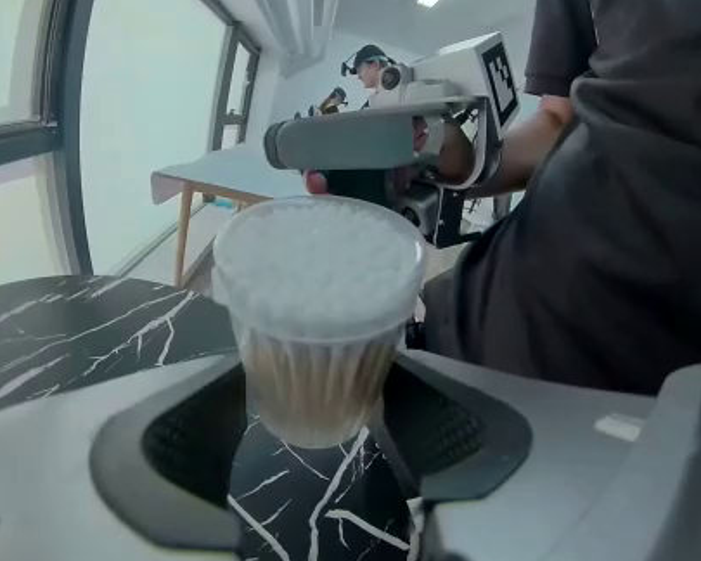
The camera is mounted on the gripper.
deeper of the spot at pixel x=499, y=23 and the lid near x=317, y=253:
The spot at pixel x=499, y=23
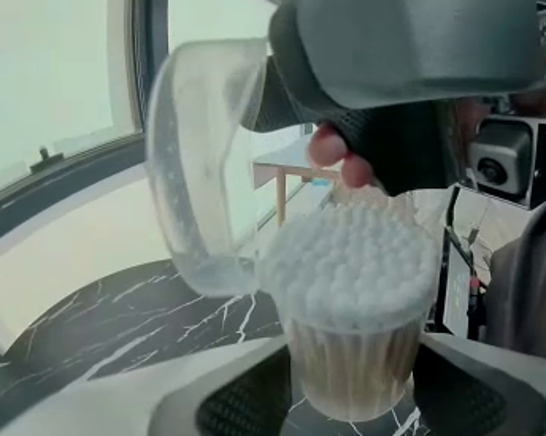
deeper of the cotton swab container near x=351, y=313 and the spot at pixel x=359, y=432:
The spot at pixel x=359, y=432
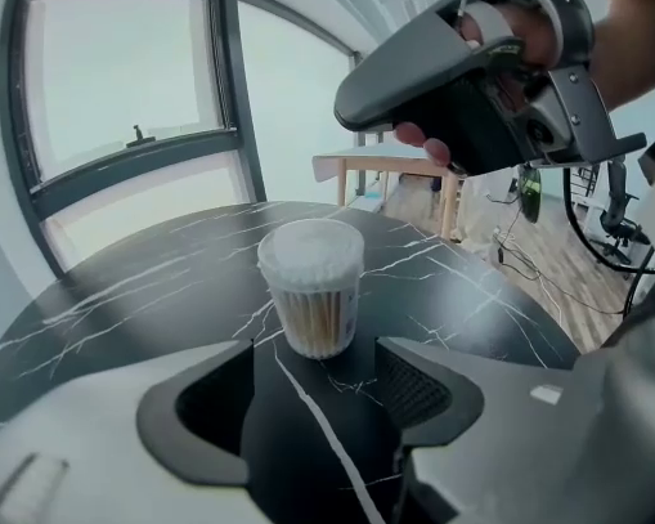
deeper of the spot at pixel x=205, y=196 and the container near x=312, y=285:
The spot at pixel x=205, y=196
